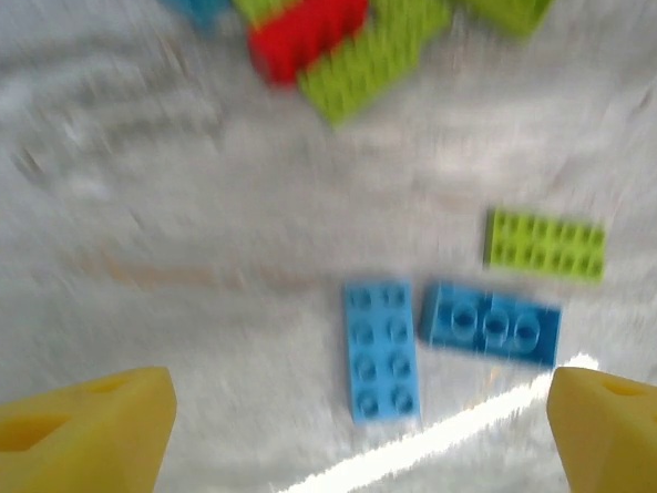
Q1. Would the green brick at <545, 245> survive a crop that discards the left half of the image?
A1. yes

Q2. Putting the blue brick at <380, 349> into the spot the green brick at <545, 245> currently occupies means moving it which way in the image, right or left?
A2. right

